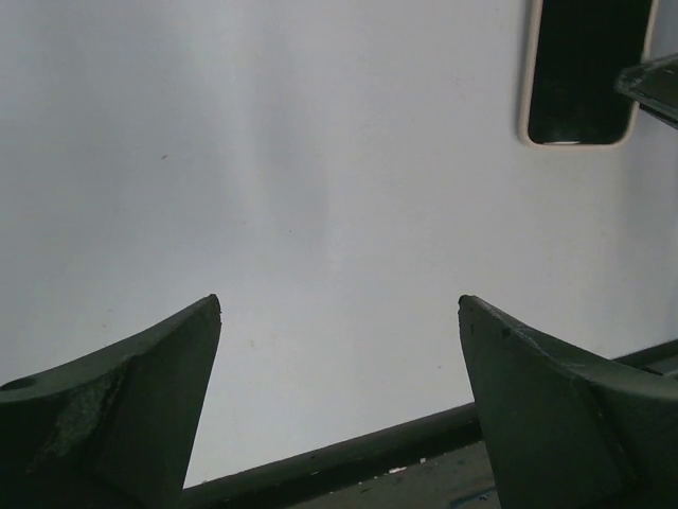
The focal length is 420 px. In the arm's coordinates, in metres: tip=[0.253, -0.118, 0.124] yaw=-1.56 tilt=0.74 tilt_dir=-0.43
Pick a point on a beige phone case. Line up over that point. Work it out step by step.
Beige phone case: pixel (531, 74)
Going straight down, the gripper lands at: (270, 246)
Error right in the picture ≈ 0.185 m
Error up in the picture ≈ 0.110 m
Picture right, in the arm's axes = (cos(yaw), sin(yaw)) = (cos(-1.56), sin(-1.56)) = (0.011, -1.000)
Picture up, in the arm's axes = (-sin(yaw), cos(yaw)) = (1.000, 0.011)
Move = error right · picture right + error up · picture up = 0.185 · (0.011, -1.000) + 0.110 · (1.000, 0.011) = (0.112, -0.184) m
Target = tip + move = (0.253, -0.118) + (0.112, -0.184) = (0.365, -0.302) m
Length of the move = √(0.112² + (-0.184)²) = 0.215 m
Lined up to begin with (within 0.02 m)? 0.215 ≥ 0.02, so no
